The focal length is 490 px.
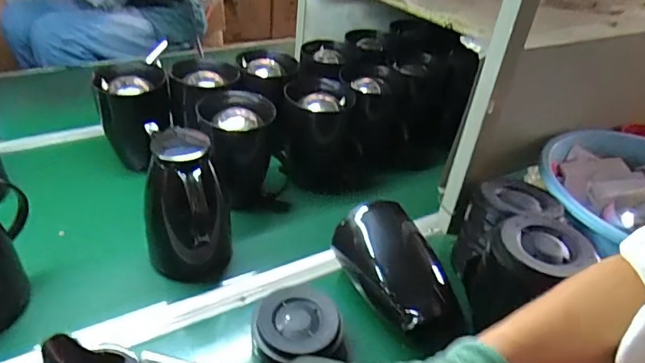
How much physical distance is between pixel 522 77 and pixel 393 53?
37.7 cm

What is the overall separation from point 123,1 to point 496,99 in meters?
1.052

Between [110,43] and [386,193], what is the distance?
0.871 metres

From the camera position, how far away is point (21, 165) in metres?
0.913

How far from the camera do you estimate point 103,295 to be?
71.4 cm

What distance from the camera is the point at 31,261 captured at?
75.8 cm

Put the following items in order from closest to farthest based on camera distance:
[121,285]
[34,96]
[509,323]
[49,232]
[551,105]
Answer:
[509,323], [121,285], [49,232], [551,105], [34,96]

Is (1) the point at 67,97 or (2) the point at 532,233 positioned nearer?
(2) the point at 532,233

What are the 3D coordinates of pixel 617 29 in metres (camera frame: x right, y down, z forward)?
(0.553, -0.285, 0.927)

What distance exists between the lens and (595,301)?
0.392 metres

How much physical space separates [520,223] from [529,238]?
0.027m

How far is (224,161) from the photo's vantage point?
2.922 feet

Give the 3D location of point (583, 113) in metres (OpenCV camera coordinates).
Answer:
(0.527, -0.137, 0.999)

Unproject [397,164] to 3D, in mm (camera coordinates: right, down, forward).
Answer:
(159, -37, 1055)

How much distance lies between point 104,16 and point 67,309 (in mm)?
906

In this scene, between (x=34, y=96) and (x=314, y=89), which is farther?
(x=34, y=96)

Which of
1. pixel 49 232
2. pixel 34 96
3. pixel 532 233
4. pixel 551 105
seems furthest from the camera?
pixel 34 96

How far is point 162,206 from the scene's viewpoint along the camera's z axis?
0.737 meters

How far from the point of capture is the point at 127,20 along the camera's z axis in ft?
4.465

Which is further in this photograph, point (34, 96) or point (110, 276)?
point (34, 96)

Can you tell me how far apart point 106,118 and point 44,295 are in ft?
1.075

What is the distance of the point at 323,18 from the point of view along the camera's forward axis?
124.0 centimetres

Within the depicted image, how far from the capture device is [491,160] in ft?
2.925
